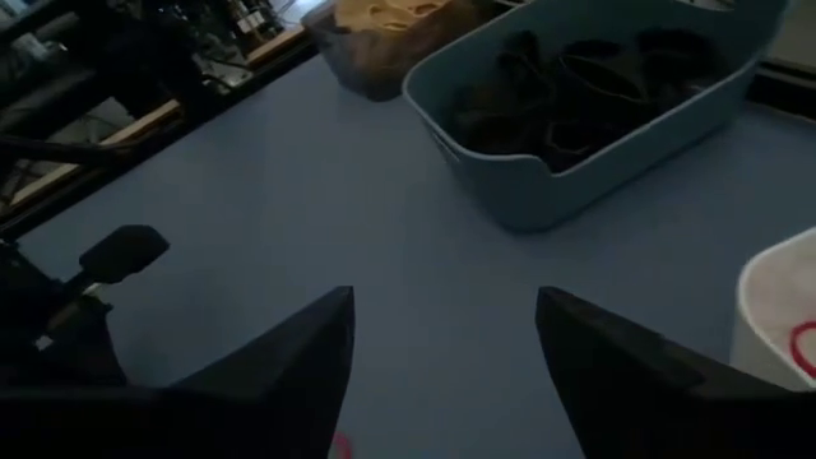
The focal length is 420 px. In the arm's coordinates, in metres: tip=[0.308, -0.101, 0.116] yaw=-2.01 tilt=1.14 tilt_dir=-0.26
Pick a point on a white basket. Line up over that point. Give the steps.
White basket: at (778, 278)
Going straight down, the gripper lands at: (531, 440)
Error right in the image ≈ 0.098 m
Error up in the image ≈ 0.023 m
Image right, in the arm's axes = (cos(yaw), sin(yaw)) = (cos(-2.01), sin(-2.01)) = (-0.425, -0.905)
Image up, in the arm's axes = (-sin(yaw), cos(yaw)) = (0.905, -0.425)
Move = error right × image right + error up × image up = 0.098 × (-0.425, -0.905) + 0.023 × (0.905, -0.425) = (-0.021, -0.098) m
Target = tip + move = (0.308, -0.101) + (-0.021, -0.098) = (0.287, -0.199) m
Distance to move = √((-0.021)² + (-0.098)²) = 0.100 m
Lined up to begin with (within 0.02 m)? 0.100 ≥ 0.02, so no
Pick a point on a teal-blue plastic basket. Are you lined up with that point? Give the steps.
Teal-blue plastic basket: at (531, 196)
Going straight down, the gripper lands at: (531, 440)
Error right in the image ≈ 0.028 m
Error up in the image ≈ 0.115 m
Image right, in the arm's axes = (cos(yaw), sin(yaw)) = (cos(-2.01), sin(-2.01)) = (-0.425, -0.905)
Image up, in the arm's axes = (-sin(yaw), cos(yaw)) = (0.905, -0.425)
Move = error right × image right + error up × image up = 0.028 × (-0.425, -0.905) + 0.115 × (0.905, -0.425) = (0.092, -0.074) m
Target = tip + move = (0.308, -0.101) + (0.092, -0.074) = (0.400, -0.175) m
Distance to move = √(0.092² + (-0.074)²) = 0.118 m
Lined up (within 0.02 m)? 0.118 ≥ 0.02, so no
